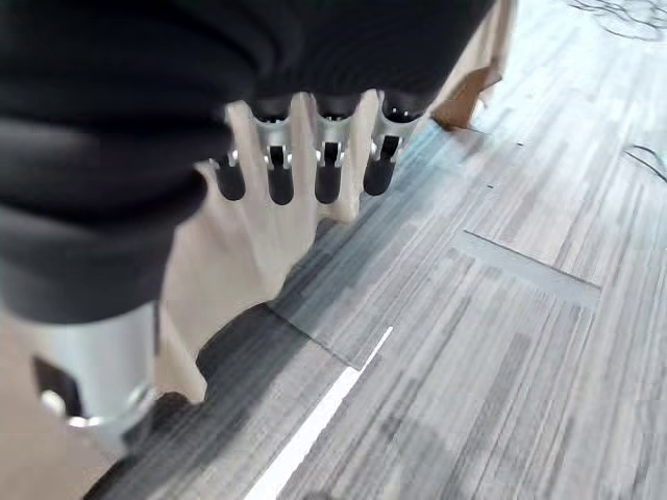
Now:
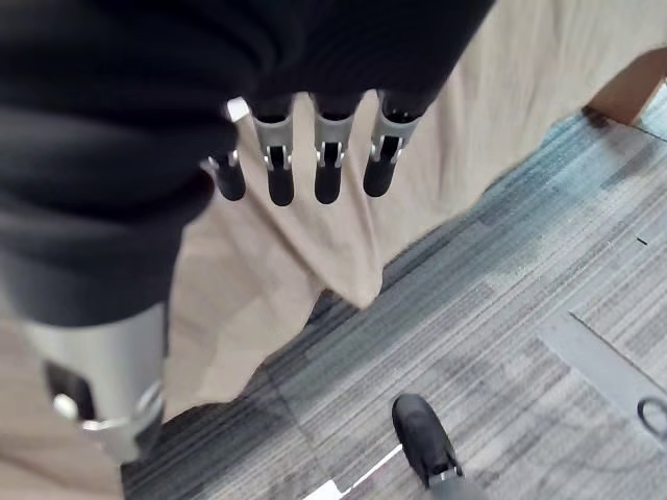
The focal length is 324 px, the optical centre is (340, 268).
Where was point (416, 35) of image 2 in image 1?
on the gripper
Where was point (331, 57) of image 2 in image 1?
on the gripper
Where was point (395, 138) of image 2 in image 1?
on the gripper
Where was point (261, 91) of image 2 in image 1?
on the gripper
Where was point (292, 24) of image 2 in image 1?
on the gripper
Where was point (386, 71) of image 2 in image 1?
on the gripper
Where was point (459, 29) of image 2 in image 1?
on the gripper
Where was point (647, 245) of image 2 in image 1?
on the gripper
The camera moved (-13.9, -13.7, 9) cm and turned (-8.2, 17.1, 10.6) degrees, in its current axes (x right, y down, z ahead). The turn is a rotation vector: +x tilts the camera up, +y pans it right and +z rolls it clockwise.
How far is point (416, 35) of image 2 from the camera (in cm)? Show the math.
Match in image 1: it moves with the camera, so can't triangulate
Depth ≈ 4.4 cm
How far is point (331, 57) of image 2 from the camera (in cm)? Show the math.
Match in image 1: it moves with the camera, so can't triangulate
Depth ≈ 5.6 cm
